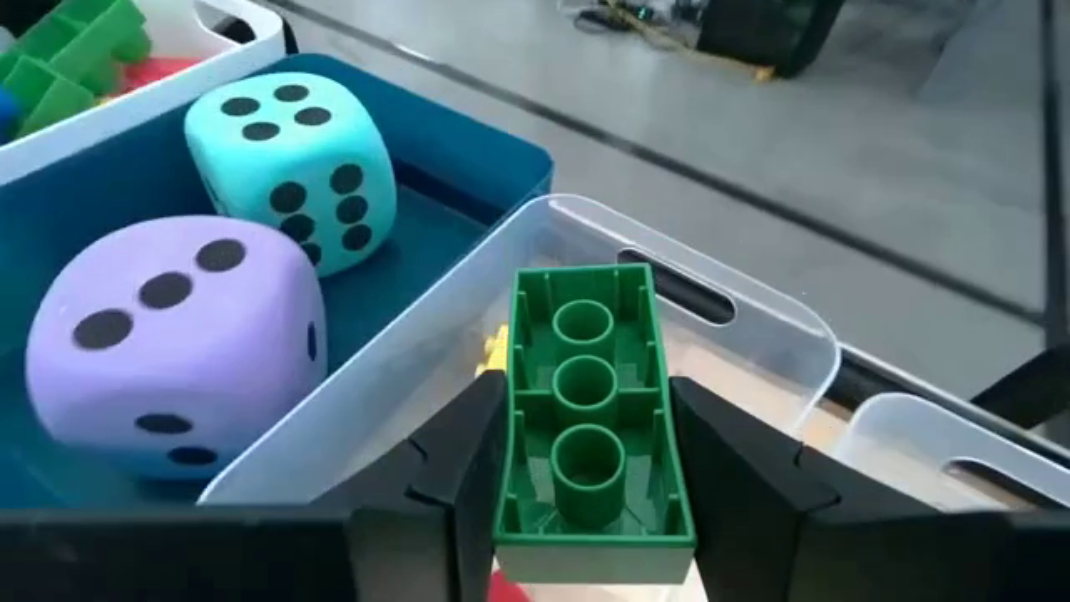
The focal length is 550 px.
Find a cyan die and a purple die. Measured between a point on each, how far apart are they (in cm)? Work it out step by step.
Cyan die: pixel (285, 141), depth ≈ 24.7 cm
Purple die: pixel (176, 348), depth ≈ 17.6 cm
Offset in the image plane ≈ 8.9 cm
Depth offset = 24.7 - 17.6 = 7.1 cm
Total distance = √(offset in the image plane² + depth offset²) = √(8.9² + 7.1²) = 11.4 cm
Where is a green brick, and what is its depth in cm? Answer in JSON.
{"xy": [592, 515], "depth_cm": 9.1}
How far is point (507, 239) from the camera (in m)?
0.231
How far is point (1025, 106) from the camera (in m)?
2.407
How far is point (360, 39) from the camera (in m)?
2.325
